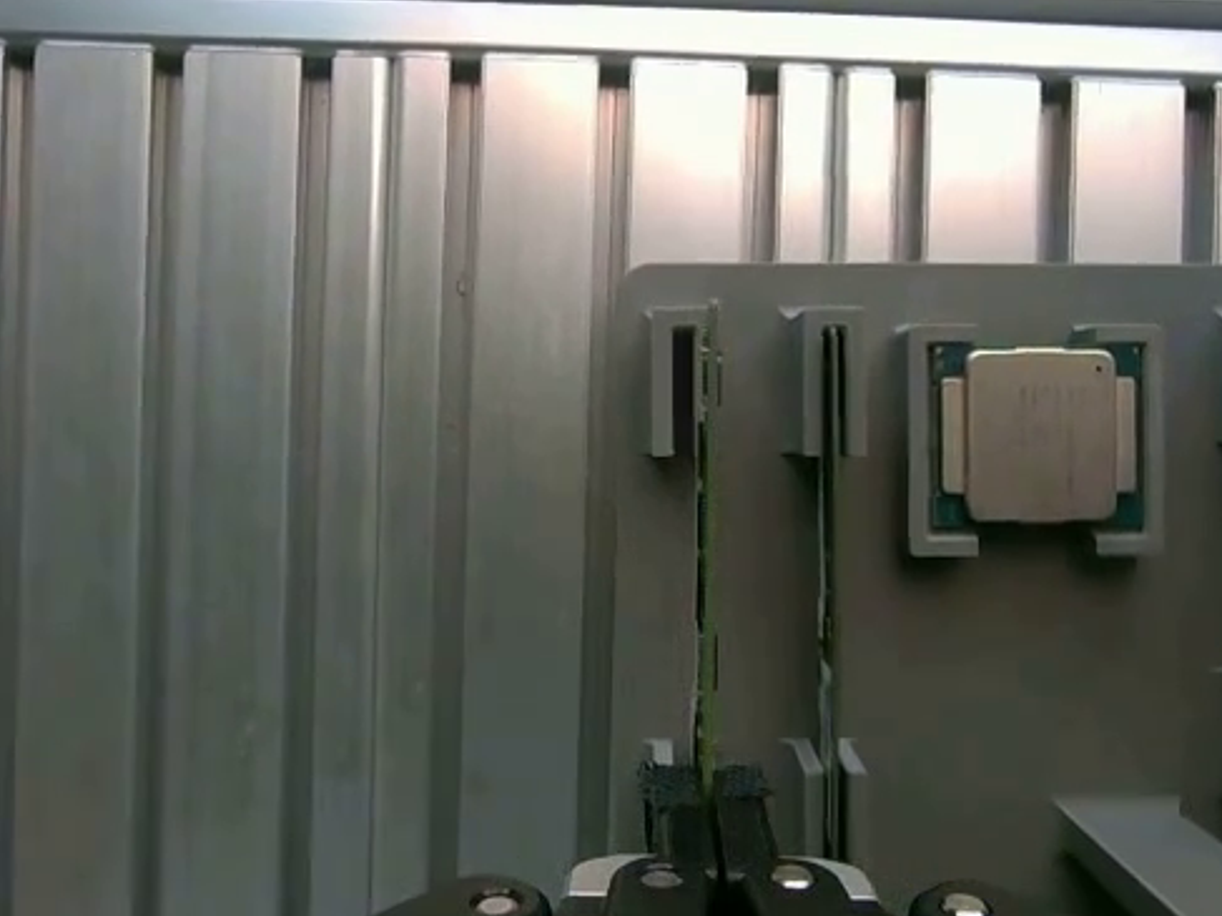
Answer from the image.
**Question:** How wide does the square silver processor @ x=1040, y=405 measure?
(A) 0.087 meters
(B) 0.038 meters
(C) 0.058 meters
**Answer:** B

**Question:** If I'm looking through this camera, how far away is the square silver processor @ x=1040, y=405?
(A) 0.831 meters
(B) 0.132 meters
(C) 0.244 meters
(D) 0.450 meters
**Answer:** C

